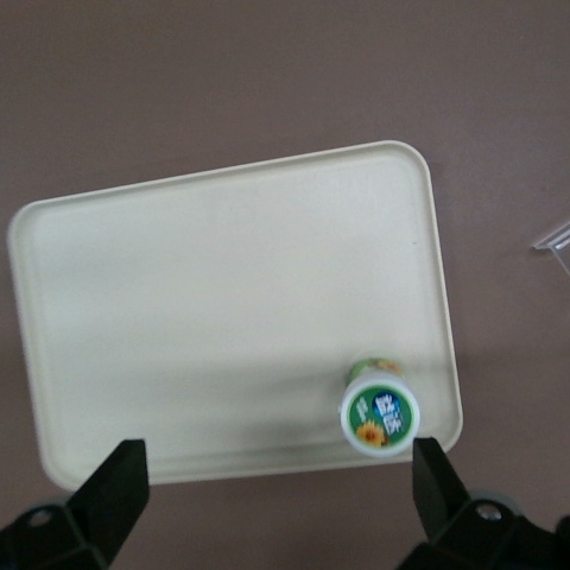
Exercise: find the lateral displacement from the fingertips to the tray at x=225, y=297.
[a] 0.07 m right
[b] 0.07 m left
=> [b] 0.07 m left
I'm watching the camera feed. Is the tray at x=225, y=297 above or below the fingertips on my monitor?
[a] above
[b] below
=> [a] above
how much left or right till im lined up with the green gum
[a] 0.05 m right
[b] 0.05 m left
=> [a] 0.05 m right
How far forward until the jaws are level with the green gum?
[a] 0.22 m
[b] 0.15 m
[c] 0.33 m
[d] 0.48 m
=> [b] 0.15 m
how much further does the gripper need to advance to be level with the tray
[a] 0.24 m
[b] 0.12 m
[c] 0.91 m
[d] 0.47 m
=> [a] 0.24 m
